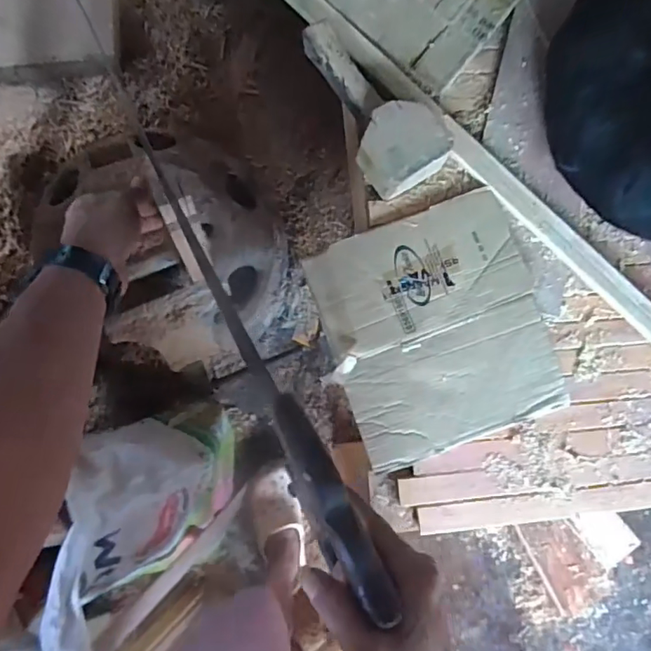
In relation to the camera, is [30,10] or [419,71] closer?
[419,71]

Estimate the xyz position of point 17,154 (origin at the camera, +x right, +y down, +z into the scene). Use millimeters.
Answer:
(-728, -403, 1219)

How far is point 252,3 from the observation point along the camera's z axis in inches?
53.43

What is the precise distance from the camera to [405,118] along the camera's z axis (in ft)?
2.75

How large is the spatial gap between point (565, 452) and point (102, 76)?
1.35 metres

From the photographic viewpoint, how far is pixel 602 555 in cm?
125.6

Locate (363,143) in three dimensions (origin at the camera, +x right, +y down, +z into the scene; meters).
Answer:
(0.062, -0.294, 0.834)

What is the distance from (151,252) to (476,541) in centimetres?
102.3

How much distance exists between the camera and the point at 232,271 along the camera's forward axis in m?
1.07

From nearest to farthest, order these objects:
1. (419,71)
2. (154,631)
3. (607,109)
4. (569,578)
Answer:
(607,109), (419,71), (154,631), (569,578)

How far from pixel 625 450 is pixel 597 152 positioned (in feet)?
1.62

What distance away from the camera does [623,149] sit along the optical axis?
2.586 ft

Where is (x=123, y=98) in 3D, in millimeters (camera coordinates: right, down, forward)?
(-491, -552, 1256)

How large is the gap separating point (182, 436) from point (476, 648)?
913 millimetres

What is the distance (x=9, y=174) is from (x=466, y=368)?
3.659ft

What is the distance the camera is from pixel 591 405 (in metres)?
0.87

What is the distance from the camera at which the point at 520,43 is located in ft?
3.06

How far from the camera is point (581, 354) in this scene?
88.2 cm

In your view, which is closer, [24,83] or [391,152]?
[391,152]

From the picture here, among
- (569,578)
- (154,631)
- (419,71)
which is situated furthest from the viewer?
(569,578)

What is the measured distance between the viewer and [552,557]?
1230mm

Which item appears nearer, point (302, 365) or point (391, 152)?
point (391, 152)

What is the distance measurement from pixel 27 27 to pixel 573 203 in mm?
1341
